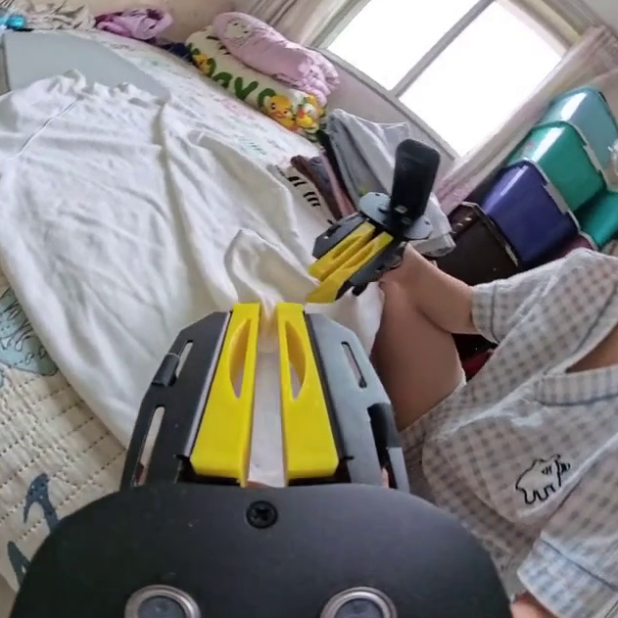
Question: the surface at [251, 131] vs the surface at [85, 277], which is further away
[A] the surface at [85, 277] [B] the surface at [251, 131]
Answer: B

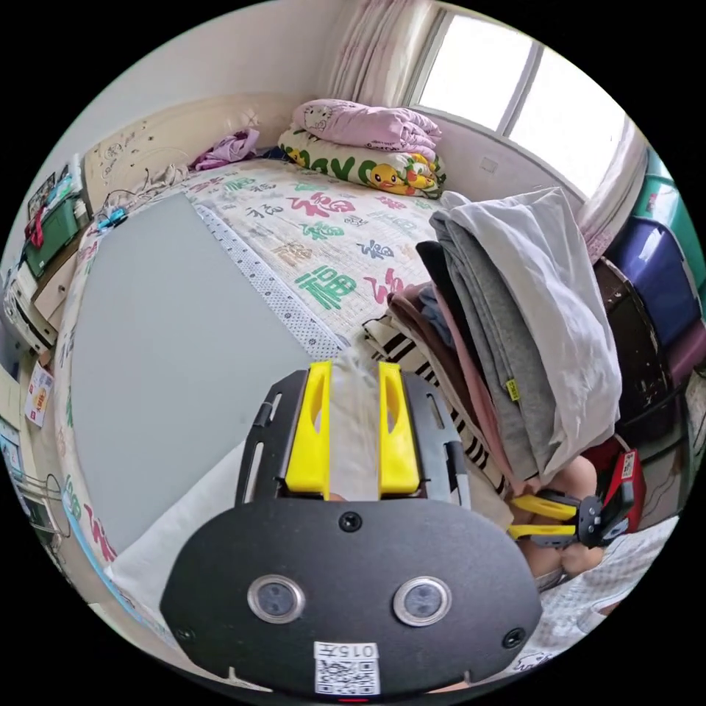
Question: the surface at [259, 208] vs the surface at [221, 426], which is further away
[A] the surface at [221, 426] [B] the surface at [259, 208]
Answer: B

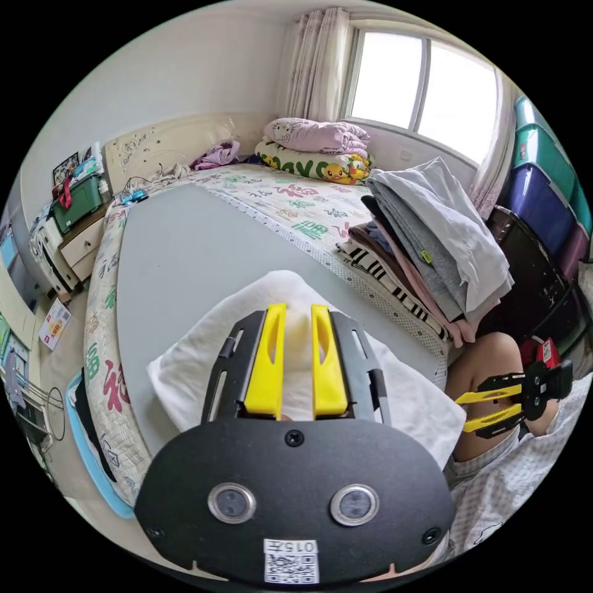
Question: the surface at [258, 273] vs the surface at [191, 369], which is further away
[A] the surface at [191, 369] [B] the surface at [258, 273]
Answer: B

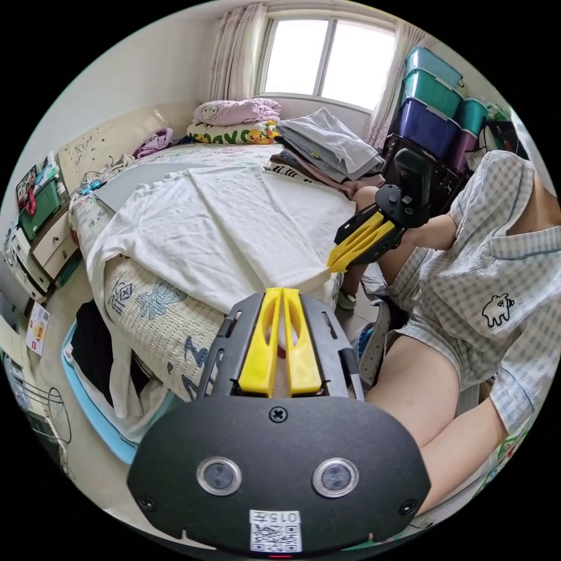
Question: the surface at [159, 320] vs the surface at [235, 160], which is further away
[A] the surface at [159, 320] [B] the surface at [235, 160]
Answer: B

